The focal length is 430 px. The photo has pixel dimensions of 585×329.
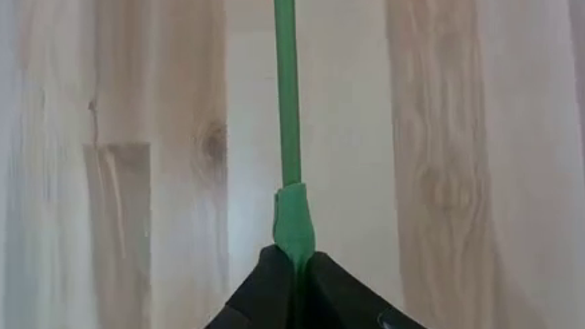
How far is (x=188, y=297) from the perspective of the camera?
0.747ft

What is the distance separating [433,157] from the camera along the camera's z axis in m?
0.233

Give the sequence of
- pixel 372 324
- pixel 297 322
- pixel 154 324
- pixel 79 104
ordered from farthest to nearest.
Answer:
pixel 79 104 → pixel 154 324 → pixel 297 322 → pixel 372 324

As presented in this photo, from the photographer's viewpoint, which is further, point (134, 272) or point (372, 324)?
point (134, 272)

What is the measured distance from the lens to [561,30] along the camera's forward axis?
24.0 cm

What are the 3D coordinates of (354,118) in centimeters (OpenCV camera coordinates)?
(3.2, -2.4, 23.8)

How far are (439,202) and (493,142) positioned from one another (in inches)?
1.63

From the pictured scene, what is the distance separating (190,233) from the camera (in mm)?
233

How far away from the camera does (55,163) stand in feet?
0.799

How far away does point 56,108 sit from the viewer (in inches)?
9.78

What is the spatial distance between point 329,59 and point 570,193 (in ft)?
0.459

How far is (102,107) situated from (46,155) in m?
0.044

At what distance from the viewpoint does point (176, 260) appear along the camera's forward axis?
0.231 meters

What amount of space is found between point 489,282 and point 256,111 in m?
0.150

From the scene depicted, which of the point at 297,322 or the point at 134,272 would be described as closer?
the point at 297,322

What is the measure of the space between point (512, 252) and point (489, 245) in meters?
0.011

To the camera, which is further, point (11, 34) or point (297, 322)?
point (11, 34)

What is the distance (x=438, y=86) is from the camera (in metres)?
0.239

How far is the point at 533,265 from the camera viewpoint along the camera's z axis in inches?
8.74

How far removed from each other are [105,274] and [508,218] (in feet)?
0.711

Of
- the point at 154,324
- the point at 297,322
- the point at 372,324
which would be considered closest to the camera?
the point at 372,324

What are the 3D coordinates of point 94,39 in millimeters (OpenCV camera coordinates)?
(-118, -74, 254)

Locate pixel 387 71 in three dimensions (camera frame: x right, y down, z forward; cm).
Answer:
(5.0, -4.9, 24.1)
